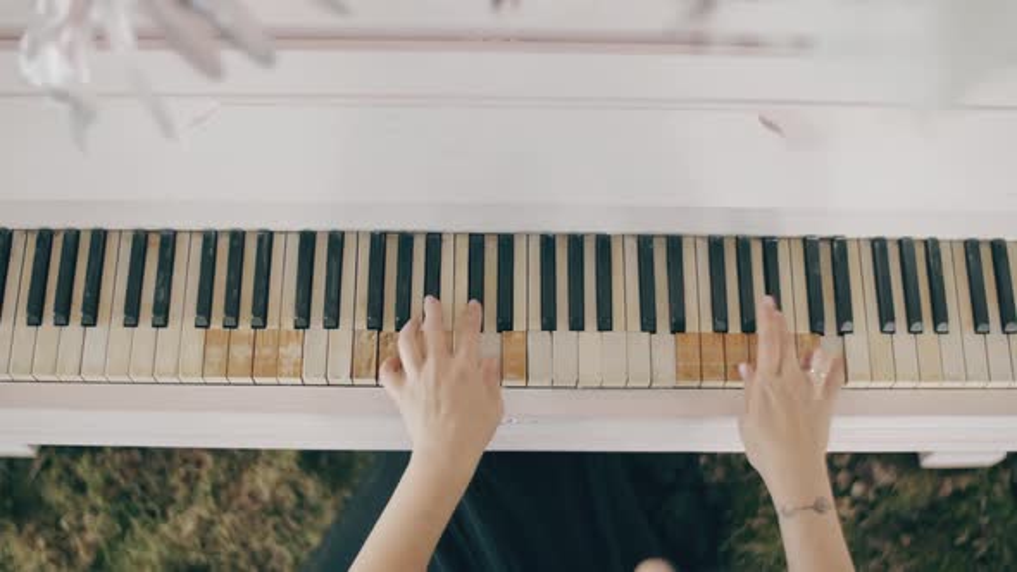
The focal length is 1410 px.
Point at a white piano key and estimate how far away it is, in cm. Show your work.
Pixel: (243, 319)
Endpoints: (238, 381), (252, 233)
Size in the image = √((252 - 238)² + (381 - 233)²) = 149 px
Real size ≈ 14.1 cm
Distance = focal length × real size / size in the image = 1410 × 14.1 / 149 = 133.4 cm
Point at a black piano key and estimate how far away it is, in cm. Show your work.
Pixel: (842, 286)
Endpoints: (838, 238), (847, 333)
Size in the image = √((847 - 838)² + (333 - 238)²) = 95 px
Real size ≈ 9.2 cm
Distance = focal length × real size / size in the image = 1410 × 9.2 / 95 = 136.5 cm
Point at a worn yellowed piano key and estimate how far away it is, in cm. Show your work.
Pixel: (290, 319)
Endpoints: (290, 383), (292, 233)
Size in the image = √((292 - 290)² + (383 - 233)²) = 150 px
Real size ≈ 14.2 cm
Distance = focal length × real size / size in the image = 1410 × 14.2 / 150 = 133.5 cm
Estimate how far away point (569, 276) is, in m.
1.353
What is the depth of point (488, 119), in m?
1.231
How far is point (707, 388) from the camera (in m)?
1.347
